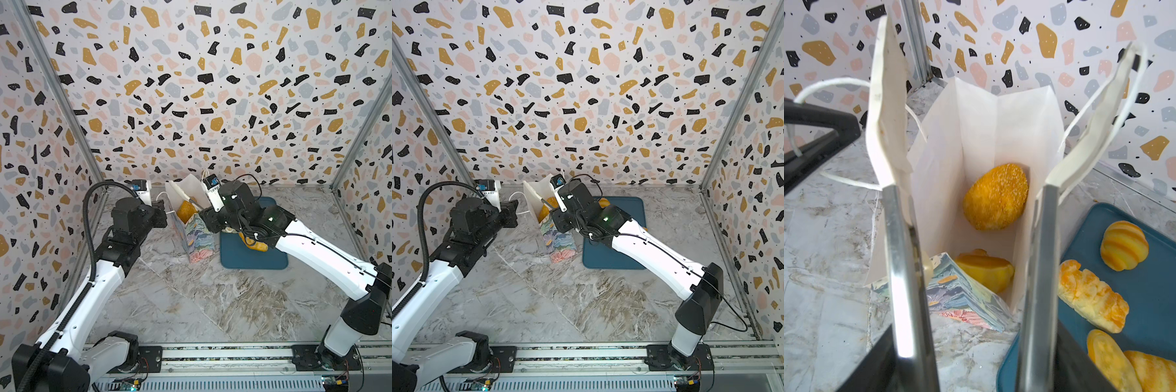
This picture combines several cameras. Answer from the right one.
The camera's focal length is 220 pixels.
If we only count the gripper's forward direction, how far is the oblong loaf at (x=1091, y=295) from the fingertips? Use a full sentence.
Looking down the gripper's axis, the fingertips are behind the oblong loaf at (x=1091, y=295) by 16.9 cm.
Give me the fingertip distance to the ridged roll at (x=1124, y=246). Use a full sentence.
The separation between the fingertips and the ridged roll at (x=1124, y=246) measures 37.6 cm.
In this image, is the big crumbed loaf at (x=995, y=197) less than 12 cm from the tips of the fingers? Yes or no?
No.
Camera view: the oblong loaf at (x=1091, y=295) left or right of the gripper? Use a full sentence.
Relative to the gripper, the oblong loaf at (x=1091, y=295) is on the right.
